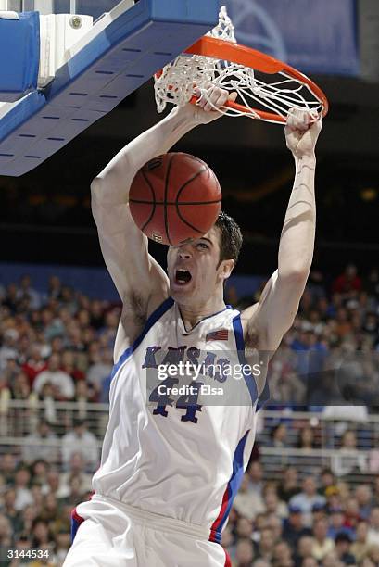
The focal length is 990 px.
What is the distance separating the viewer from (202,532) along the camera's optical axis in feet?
12.1

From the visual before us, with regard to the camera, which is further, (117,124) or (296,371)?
(117,124)

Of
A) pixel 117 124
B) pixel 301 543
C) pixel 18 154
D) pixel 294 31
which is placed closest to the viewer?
pixel 18 154

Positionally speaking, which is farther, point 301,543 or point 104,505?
point 301,543

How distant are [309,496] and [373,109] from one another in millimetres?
6831

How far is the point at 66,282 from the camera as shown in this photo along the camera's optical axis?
14938 mm

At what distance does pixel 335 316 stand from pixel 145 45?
11316 millimetres

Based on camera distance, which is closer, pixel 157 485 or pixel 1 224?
pixel 157 485

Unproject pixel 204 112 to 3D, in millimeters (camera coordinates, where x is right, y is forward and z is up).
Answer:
(58, 3861, 666)

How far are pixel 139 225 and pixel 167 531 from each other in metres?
1.17

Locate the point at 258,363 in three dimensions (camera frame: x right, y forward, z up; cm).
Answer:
(26, 382, -31)

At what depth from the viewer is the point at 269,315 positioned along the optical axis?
3.75m

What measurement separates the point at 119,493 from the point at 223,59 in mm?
1641

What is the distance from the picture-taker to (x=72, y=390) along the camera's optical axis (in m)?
11.1

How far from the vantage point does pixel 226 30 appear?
3.94m

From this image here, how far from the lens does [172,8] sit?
9.27 ft

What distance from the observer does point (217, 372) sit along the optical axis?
12.4 feet

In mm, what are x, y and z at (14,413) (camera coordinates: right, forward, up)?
(-1873, 10602, -1392)

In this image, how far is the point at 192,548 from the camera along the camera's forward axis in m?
3.63

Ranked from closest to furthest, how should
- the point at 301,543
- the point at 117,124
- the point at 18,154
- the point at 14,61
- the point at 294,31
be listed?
the point at 14,61 → the point at 18,154 → the point at 301,543 → the point at 294,31 → the point at 117,124

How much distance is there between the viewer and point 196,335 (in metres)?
3.87

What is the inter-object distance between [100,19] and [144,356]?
1.29 meters

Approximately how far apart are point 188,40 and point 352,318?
11.3m
